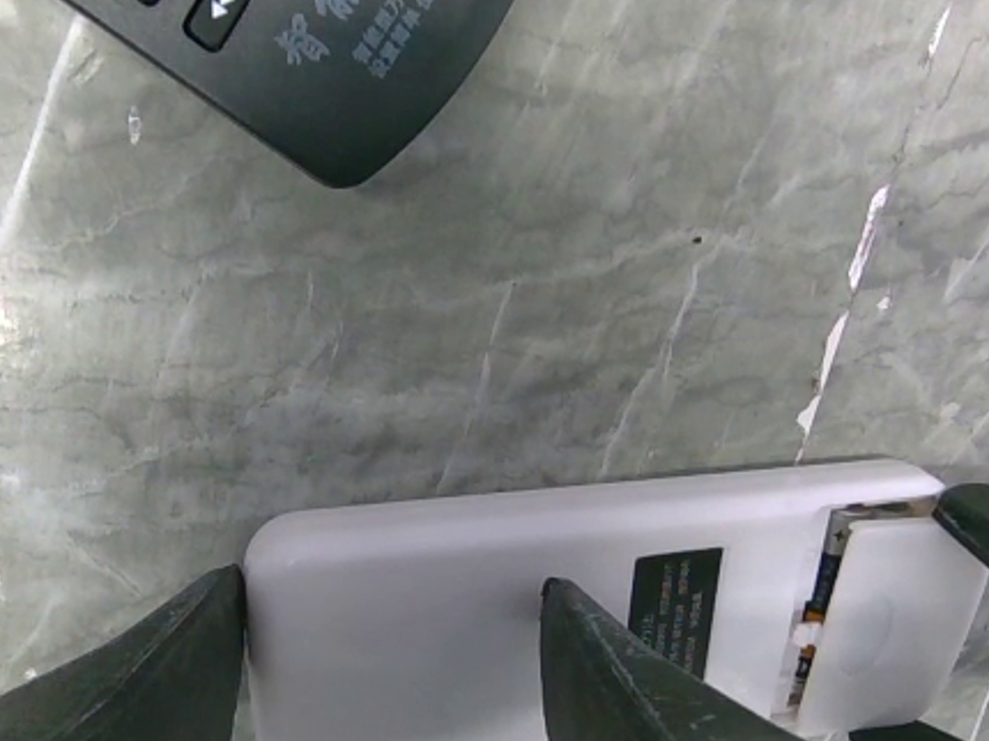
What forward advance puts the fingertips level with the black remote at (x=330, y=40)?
2.3 centimetres
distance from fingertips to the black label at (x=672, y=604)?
5.0 centimetres
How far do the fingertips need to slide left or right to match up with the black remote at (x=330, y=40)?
left: 0.6 centimetres
